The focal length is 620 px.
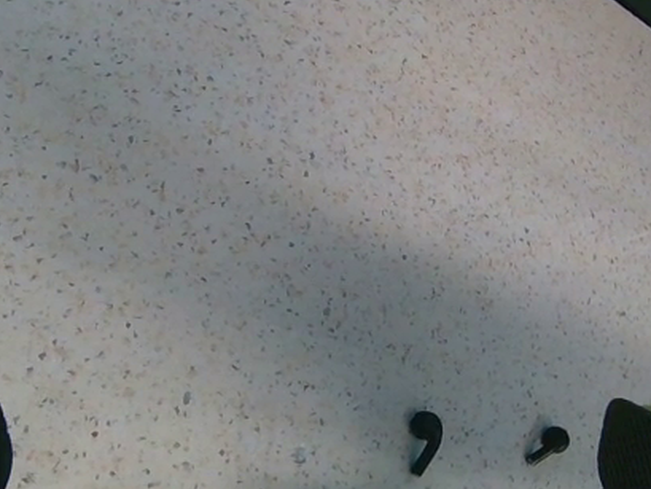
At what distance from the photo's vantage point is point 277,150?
326 millimetres

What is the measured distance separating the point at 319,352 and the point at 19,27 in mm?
208

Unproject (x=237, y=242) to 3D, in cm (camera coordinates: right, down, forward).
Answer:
(-4.3, -0.1, 30.4)

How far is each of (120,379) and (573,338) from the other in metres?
0.302

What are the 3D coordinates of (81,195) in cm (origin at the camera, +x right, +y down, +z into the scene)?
(-10.7, -2.2, 26.6)

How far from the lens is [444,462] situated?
0.348 metres

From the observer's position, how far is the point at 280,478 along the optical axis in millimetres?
294

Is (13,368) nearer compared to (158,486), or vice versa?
(13,368)

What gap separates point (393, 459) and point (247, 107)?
199 mm

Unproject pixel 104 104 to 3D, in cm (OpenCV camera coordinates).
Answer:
(-10.2, -6.5, 27.9)

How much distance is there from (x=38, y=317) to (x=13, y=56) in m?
0.114

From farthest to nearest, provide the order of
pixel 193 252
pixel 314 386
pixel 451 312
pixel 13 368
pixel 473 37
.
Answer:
pixel 473 37 > pixel 451 312 > pixel 314 386 > pixel 193 252 > pixel 13 368

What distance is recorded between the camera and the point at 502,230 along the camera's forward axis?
0.409 metres

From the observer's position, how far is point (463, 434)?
0.359m

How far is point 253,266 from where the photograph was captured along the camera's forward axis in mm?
306

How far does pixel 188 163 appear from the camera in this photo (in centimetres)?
29.7

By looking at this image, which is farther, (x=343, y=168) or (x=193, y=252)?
(x=343, y=168)

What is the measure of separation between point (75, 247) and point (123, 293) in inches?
1.12

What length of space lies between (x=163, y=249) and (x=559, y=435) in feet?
0.874

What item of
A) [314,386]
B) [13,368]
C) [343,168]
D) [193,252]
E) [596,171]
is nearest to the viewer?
[13,368]

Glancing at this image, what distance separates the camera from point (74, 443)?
0.248m

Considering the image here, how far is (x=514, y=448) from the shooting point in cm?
37.9

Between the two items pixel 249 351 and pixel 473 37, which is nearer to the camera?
pixel 249 351
